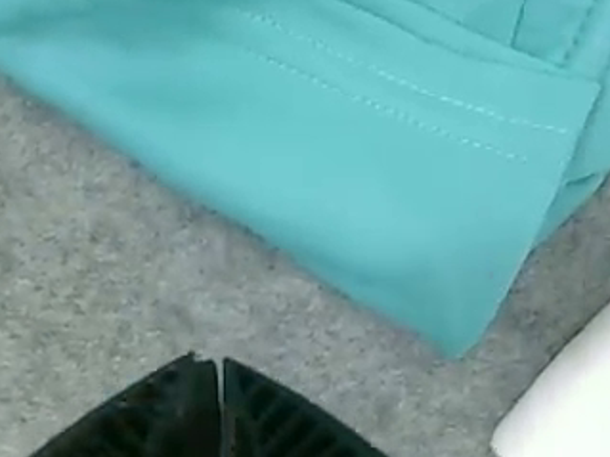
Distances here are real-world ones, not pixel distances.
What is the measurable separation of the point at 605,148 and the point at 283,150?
70 mm

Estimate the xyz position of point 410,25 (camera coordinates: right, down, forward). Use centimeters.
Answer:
(2.2, -4.2, 18.6)

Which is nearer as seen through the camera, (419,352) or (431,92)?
(431,92)

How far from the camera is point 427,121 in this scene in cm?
18.6

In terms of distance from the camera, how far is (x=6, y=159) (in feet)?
0.648

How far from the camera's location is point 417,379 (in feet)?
0.735

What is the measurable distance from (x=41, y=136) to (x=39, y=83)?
1.7 cm

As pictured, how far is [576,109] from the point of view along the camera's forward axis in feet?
0.602

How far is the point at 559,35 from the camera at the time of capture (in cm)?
18.8

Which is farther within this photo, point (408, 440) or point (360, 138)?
point (408, 440)

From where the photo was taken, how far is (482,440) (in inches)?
9.13

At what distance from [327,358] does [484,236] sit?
5.6cm

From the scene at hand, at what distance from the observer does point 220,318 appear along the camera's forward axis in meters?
0.215

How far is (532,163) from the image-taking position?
18.5cm

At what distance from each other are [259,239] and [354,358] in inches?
1.60

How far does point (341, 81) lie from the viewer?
0.612 feet

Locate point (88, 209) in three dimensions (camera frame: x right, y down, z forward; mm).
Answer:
(-51, -5, 203)

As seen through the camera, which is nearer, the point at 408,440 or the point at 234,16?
the point at 234,16

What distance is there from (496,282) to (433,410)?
51 mm

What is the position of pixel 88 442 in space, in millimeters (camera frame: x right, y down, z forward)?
(-28, 27, 109)
